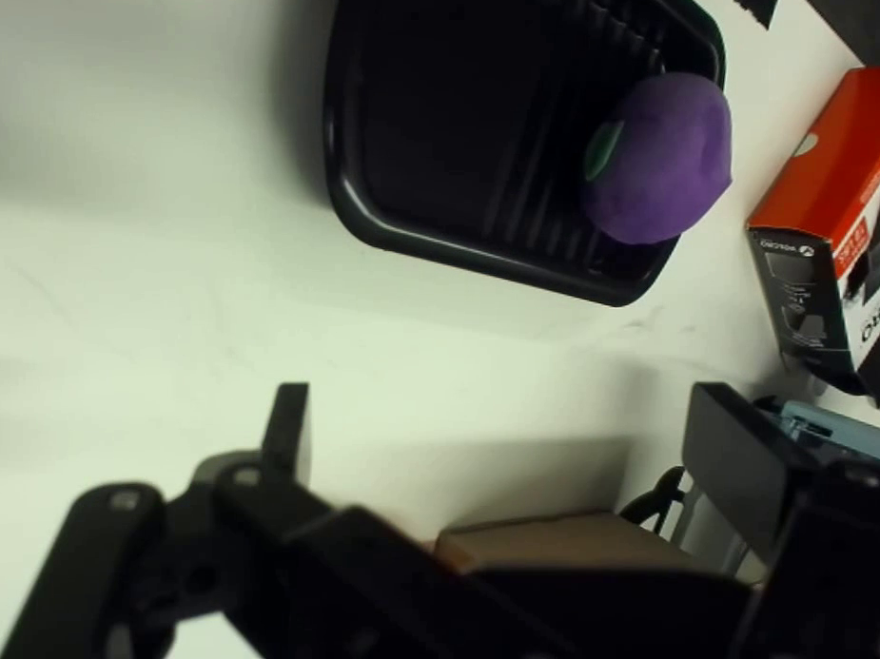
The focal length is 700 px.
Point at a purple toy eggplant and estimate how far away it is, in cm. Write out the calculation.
Location: (656, 159)
Edge pixels: (656, 75), (656, 244)
Span in the image = 244 − 75 = 169 px
Actual span ≈ 8.1 cm
Depth = focal length × actual span ÷ span in the image = 700 × 8.1 ÷ 169 = 33.6 cm
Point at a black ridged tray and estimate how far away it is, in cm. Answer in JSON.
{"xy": [435, 231], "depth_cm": 28.1}
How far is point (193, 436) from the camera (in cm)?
27.0
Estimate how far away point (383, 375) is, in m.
0.323
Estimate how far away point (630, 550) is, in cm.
41.3
